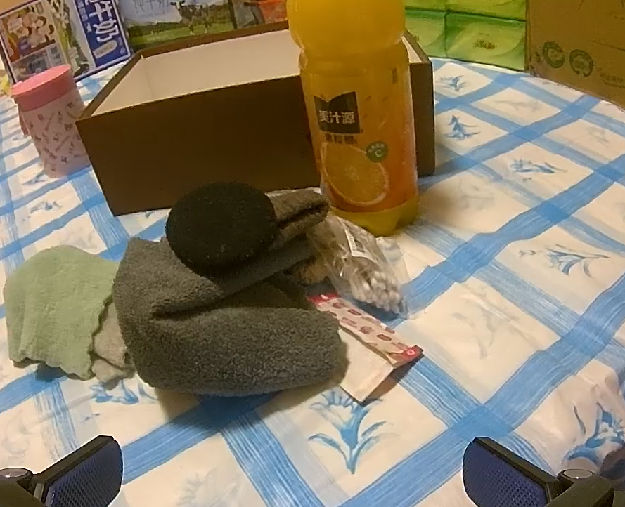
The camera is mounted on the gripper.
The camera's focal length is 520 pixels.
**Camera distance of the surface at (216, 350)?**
291 mm.

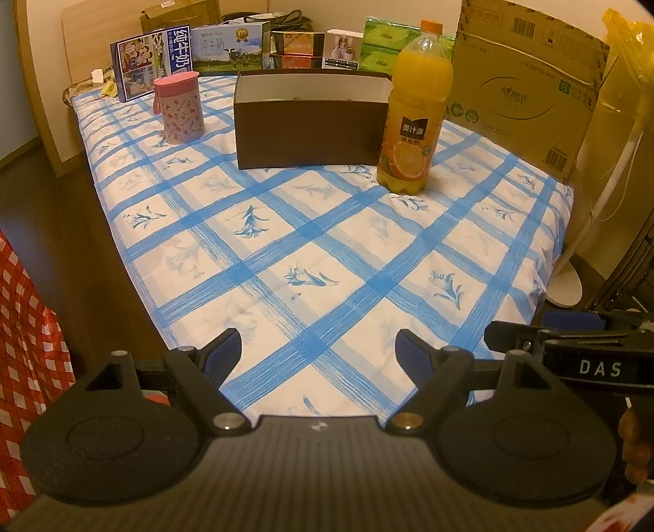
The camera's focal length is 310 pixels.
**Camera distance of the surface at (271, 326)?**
292 mm.

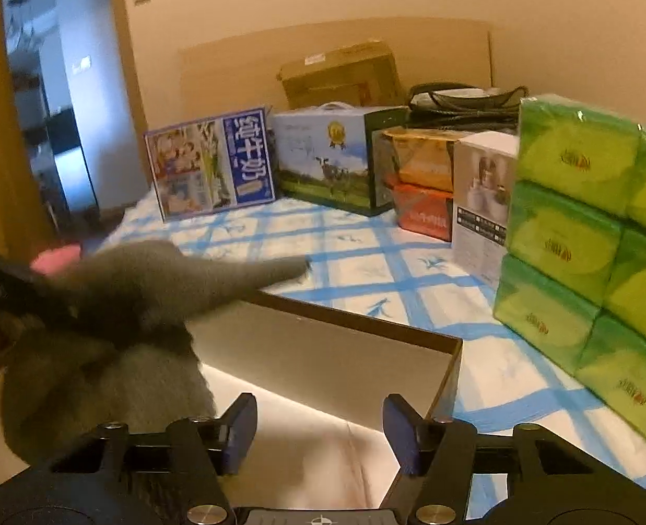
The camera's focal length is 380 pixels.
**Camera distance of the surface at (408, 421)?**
103 mm.

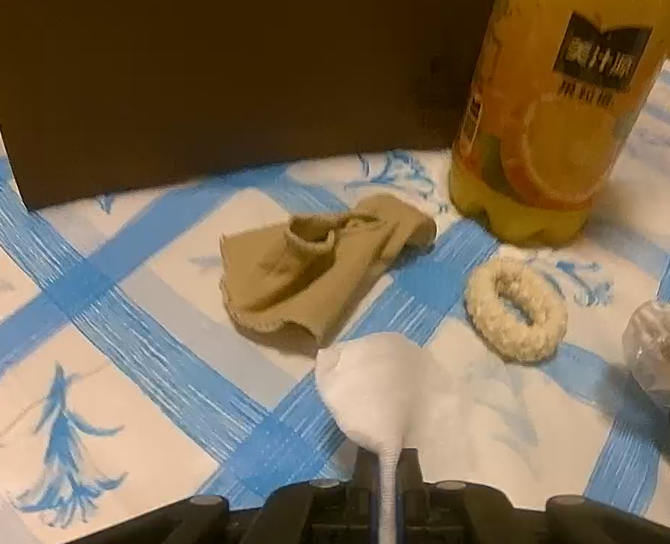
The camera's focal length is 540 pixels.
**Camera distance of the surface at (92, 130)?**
234 mm.

